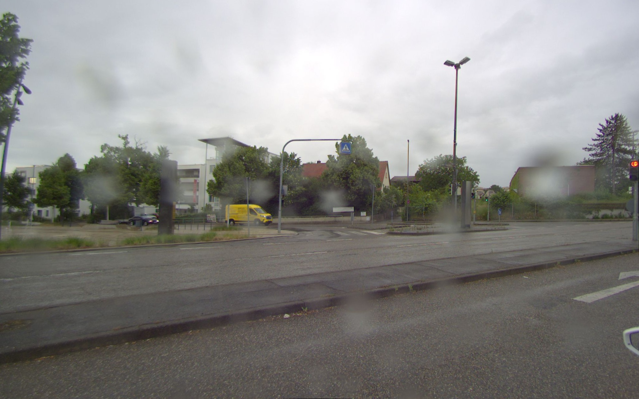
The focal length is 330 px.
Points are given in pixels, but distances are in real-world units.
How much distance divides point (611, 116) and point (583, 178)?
39.9 feet

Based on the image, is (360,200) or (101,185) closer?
(101,185)

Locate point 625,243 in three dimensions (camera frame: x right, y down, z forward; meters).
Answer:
(10.32, 1.36, 11.15)

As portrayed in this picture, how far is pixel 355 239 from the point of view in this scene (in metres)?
13.6

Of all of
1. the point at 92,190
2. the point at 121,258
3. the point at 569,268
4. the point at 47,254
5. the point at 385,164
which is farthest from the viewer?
the point at 385,164

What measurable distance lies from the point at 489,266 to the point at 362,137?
124 feet

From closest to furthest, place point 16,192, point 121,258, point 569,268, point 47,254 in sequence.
point 569,268 → point 121,258 → point 47,254 → point 16,192

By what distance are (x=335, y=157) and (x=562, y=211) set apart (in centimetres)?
2753

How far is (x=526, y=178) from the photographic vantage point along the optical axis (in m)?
71.7

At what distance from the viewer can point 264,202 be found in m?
49.5

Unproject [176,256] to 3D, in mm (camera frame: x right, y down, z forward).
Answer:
(-3969, 1422, 8940)

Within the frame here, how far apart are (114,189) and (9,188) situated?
884 inches

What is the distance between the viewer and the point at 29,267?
7165 mm

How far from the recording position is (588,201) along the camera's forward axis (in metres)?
38.7

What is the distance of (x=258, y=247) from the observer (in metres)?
10.9

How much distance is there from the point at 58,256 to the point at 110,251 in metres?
1.33

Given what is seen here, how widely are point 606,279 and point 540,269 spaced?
1147 millimetres

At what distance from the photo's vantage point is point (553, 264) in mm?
8042

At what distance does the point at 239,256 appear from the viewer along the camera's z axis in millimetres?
8952

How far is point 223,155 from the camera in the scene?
28022 mm

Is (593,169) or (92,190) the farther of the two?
(593,169)

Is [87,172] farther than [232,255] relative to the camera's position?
Yes

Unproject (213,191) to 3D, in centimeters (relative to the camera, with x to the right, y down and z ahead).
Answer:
(-906, -89, 2737)
